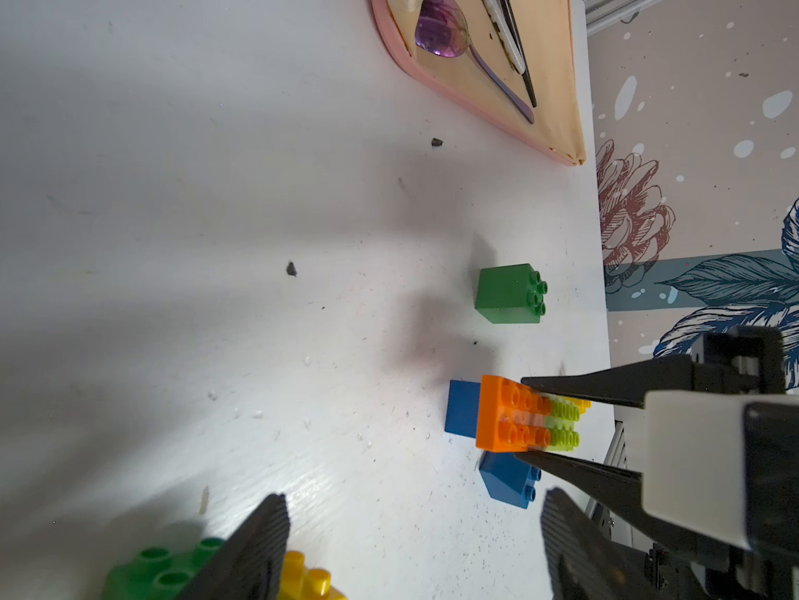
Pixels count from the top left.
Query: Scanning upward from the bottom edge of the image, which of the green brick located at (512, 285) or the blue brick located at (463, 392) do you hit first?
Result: the blue brick
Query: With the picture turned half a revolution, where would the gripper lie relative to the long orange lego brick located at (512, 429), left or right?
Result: right
